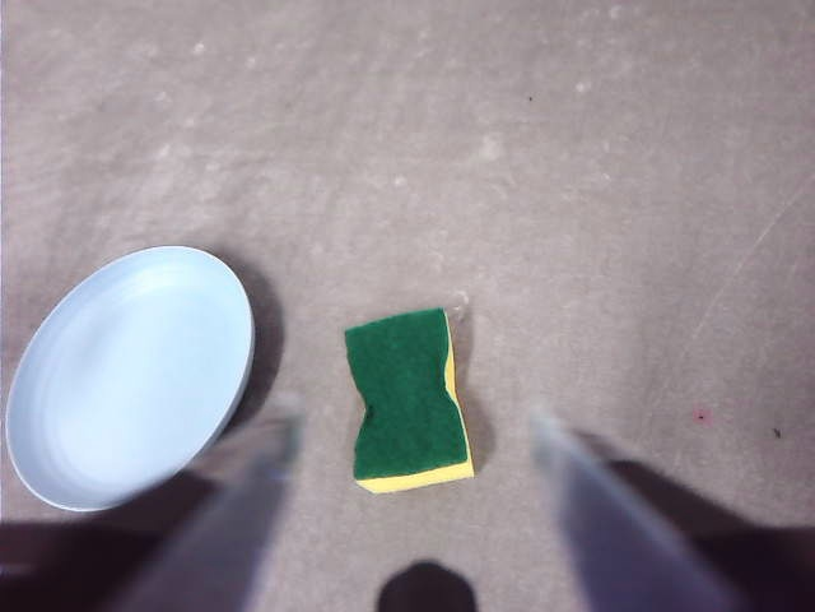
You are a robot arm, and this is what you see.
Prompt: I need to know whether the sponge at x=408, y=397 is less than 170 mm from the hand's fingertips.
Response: no

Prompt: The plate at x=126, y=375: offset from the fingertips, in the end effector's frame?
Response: 222 mm left, 138 mm down and 277 mm forward

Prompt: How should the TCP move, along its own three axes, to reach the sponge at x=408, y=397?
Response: 5 mm left, 104 mm down and 185 mm forward

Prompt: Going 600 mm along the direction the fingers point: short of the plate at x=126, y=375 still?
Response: no

